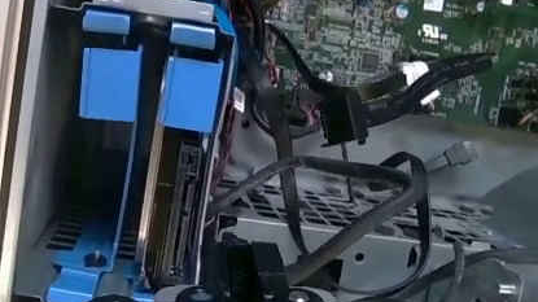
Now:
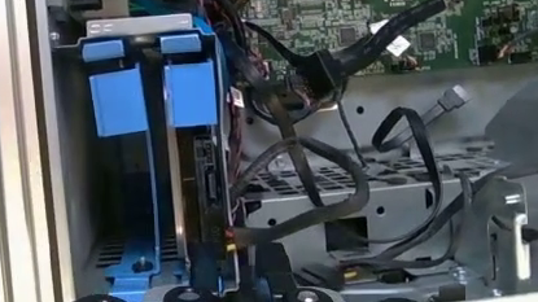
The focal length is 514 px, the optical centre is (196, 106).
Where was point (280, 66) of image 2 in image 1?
[292, 76]
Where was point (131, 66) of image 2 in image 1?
[133, 47]
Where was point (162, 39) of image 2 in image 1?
[174, 26]
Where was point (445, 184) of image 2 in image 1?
[434, 247]
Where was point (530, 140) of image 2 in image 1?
[533, 221]
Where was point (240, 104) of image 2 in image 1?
[240, 108]
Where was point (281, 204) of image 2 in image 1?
[258, 226]
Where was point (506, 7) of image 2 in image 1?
out of view
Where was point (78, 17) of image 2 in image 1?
out of view
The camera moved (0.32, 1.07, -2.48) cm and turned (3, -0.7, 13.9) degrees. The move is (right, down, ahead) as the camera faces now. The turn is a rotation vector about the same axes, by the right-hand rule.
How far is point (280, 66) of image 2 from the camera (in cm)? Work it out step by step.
Match in image 1: (292, 76)
Lens distortion: small
Corrected for the turn = (292, 76) rotated by (-3, 0.7, -13.9) degrees = (291, 80)
Disparity in y = 80 − 66 = 14 px
Pixels from centre = 80 − 106 = -26 px
Depth = (focal length × move down − pixels from centre × move ahead) / disparity = (514 × 1.07 − (-26) × (-2.48)) / 14 = (549.98 − 64.48) / 14 = 485.5 / 14 = 34.7 cm
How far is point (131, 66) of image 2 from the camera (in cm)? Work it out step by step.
Match in image 1: (133, 47)
Lens distortion: small
Corrected for the turn = (133, 47) rotated by (-3, 0.7, -13.9) degrees = (131, 90)
Disparity in y = 90 − 66 = 24 px
Pixels from centre = 90 − 106 = -16 px
Depth = (focal length × move down − pixels from centre × move ahead) / disparity = (514 × 1.07 − (-16) × (-2.48)) / 24 = (549.98 − 39.68) / 24 = 510.3 / 24 = 21.3 cm
